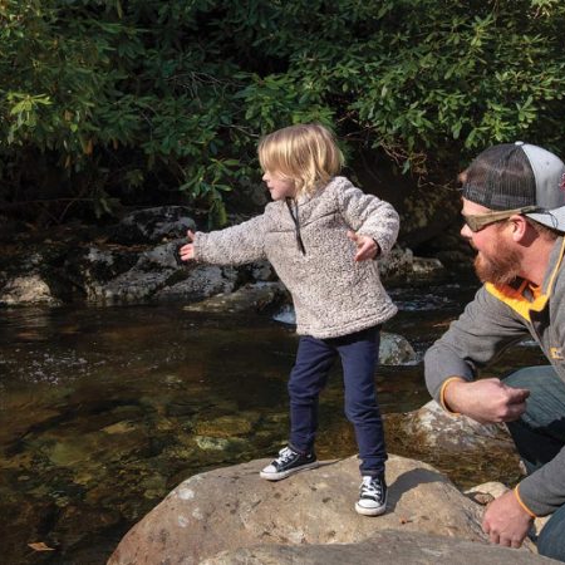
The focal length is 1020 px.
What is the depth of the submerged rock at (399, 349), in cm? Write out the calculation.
Edges: (378, 355), (420, 356)
Real span ≈ 26.7 cm
Span in the image = √((420 - 378)² + (356 - 355)²) = 42 px
Depth = focal length × real span / span in the image = 1020 × 26.7 / 42 = 648.4 cm
